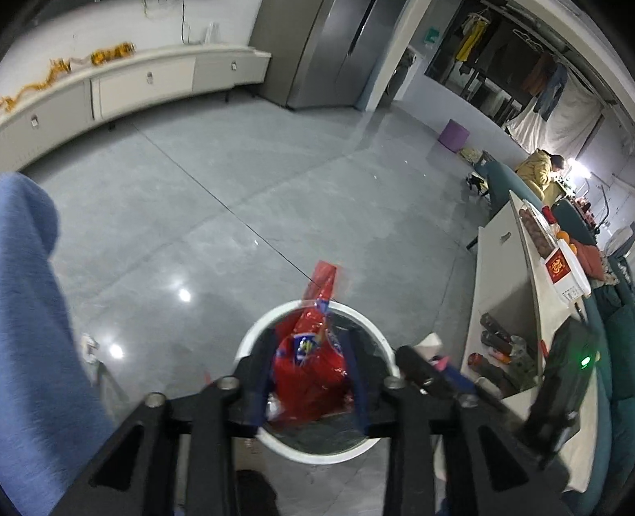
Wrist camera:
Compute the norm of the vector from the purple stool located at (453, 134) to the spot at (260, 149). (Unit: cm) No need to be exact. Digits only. 260
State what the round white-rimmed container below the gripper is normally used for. It is normally used for holding trash.
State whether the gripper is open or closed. The gripper is open.
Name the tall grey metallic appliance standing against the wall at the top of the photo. a refrigerator
